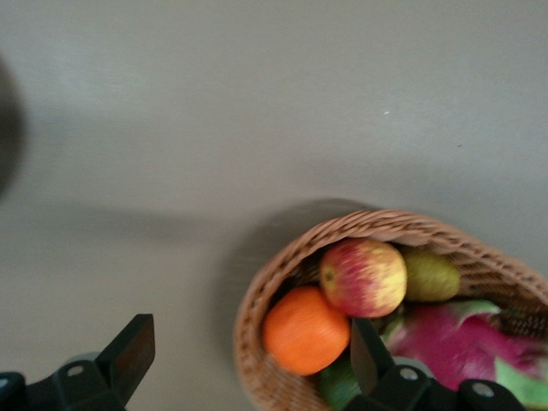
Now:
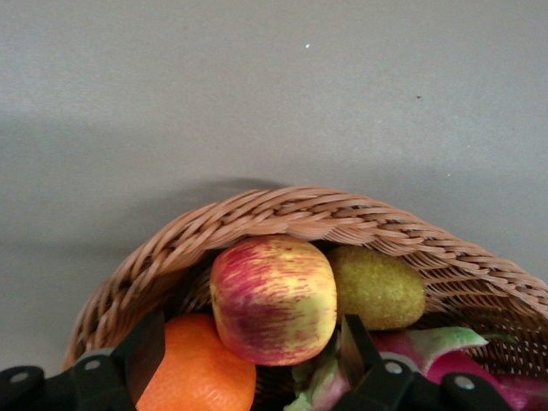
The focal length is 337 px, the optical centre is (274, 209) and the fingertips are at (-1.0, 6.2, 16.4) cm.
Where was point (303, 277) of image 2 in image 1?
[387, 264]
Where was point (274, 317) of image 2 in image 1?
[370, 287]
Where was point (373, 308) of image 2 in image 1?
[426, 286]
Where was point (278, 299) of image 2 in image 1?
[373, 277]
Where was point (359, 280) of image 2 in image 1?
[418, 268]
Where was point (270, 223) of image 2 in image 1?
[365, 231]
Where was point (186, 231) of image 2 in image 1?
[319, 235]
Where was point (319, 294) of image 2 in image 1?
[397, 275]
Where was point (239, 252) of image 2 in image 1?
[347, 248]
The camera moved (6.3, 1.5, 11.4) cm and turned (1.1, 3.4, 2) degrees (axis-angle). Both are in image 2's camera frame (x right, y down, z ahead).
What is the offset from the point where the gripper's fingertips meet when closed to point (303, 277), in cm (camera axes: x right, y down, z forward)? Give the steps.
In image 1: (387, 264)
Lens distortion: small
Corrected for the turn = (387, 264) rotated by (-1.1, -3.4, -2) degrees = (367, 266)
Disparity in x = 367 - 303 = 64 px
Pixels from centre = 367 - 274 = 93 px
Depth = (focal length * move right - pixels from centre * move ahead) / disparity = (337 * 6.3 - 93 * 11.4) / 64 = (2123.1 - 1060.2) / 64 = 1062.9 / 64 = 16.6 cm
Right of the camera = (x - centre x) * depth / focal length = (303 - 274) * 16.6 / 337 = 1.4 cm
Down from the camera = (y - centre y) * depth / focal length = (277 - 209) * 16.6 / 337 = 3.3 cm
From the fingertips = (right, down, depth) - fingertips = (1.4, 3.3, 16.6) - (-1.0, 6.2, 16.4) = (2.4, -2.9, 0.2) cm
If I closed now, would that point be between the fingertips? no
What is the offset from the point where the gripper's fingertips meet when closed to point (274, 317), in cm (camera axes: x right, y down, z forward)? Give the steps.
In image 1: (370, 287)
Lens distortion: small
Corrected for the turn = (370, 287) rotated by (-1.1, -3.4, -2) degrees = (352, 290)
Disparity in x = 352 - 274 = 78 px
Pixels from centre = 352 - 274 = 78 px
Depth = (focal length * move right - pixels from centre * move ahead) / disparity = (337 * 6.3 - 78 * 11.4) / 78 = (2123.1 - 889.2) / 78 = 1233.9 / 78 = 15.8 cm
Right of the camera = (x - centre x) * depth / focal length = (274 - 274) * 15.8 / 337 = 0.0 cm
Down from the camera = (y - centre y) * depth / focal length = (317 - 209) * 15.8 / 337 = 5.1 cm
From the fingertips = (right, down, depth) - fingertips = (0.0, 5.1, 15.8) - (-1.0, 6.2, 16.4) = (1.0, -1.1, -0.6) cm
If I closed now, would that point be between the fingertips? maybe
